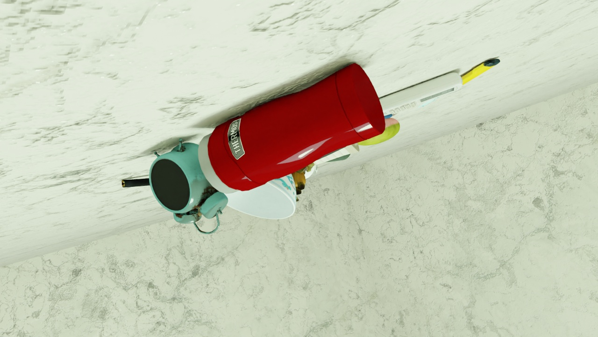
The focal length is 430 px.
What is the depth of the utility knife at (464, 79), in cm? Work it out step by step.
Edge pixels: (425, 102), (498, 58)
Actual size parallel to the image plane ≈ 14.6 cm
Apparent size = sqrt((498 - 425)^2 + (102 - 58)^2) = 85 px
Distance = focal length * actual size / apparent size = 430 * 14.6 / 85 = 73.9 cm
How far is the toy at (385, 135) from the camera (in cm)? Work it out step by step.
Edge pixels: (364, 145), (395, 118)
Actual size parallel to the image plane ≈ 8.7 cm
Apparent size = sqrt((395 - 364)^2 + (145 - 118)^2) = 41 px
Distance = focal length * actual size / apparent size = 430 * 8.7 / 41 = 91.2 cm
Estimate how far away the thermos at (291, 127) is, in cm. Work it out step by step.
Edge pixels: (203, 172), (376, 94)
Actual size parallel to the image plane ≈ 21.4 cm
Apparent size = sqrt((376 - 203)^2 + (172 - 94)^2) = 190 px
Distance = focal length * actual size / apparent size = 430 * 21.4 / 190 = 48.4 cm
